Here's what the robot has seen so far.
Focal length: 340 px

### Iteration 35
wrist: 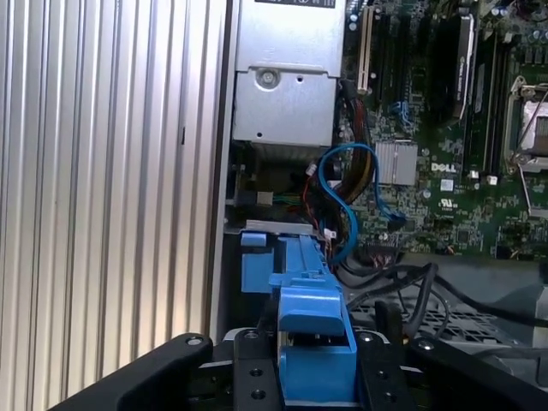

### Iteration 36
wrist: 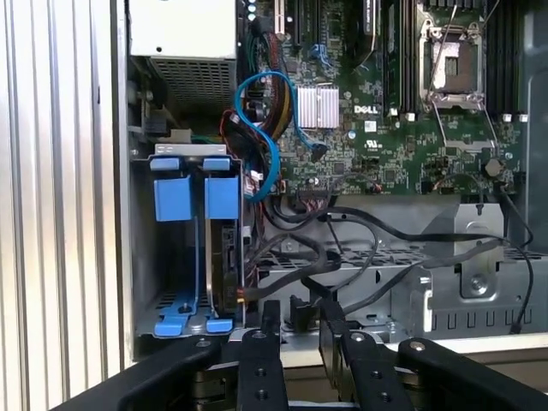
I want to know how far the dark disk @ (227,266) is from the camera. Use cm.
22.3 cm.
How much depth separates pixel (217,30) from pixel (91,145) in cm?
15.2 cm.
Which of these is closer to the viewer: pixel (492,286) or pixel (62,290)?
Pixel (492,286).
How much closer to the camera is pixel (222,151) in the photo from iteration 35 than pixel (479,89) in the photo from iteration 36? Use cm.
16.8 cm.
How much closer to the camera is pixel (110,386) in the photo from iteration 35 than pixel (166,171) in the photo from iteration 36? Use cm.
13.1 cm.
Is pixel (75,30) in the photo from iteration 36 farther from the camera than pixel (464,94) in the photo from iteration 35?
Yes.
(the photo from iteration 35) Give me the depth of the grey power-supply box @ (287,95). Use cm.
21.2 cm.
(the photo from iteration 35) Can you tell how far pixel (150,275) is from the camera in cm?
38.9 cm.
